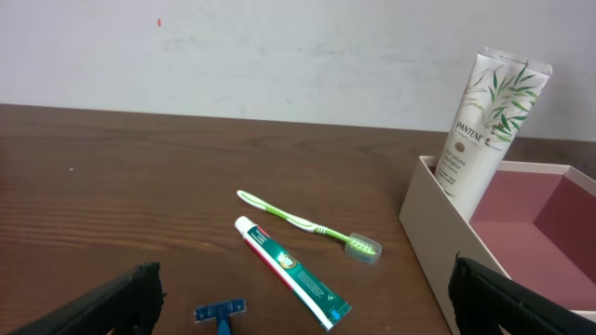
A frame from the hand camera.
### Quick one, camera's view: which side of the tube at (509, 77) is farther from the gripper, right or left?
Right

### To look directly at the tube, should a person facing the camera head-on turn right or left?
Left

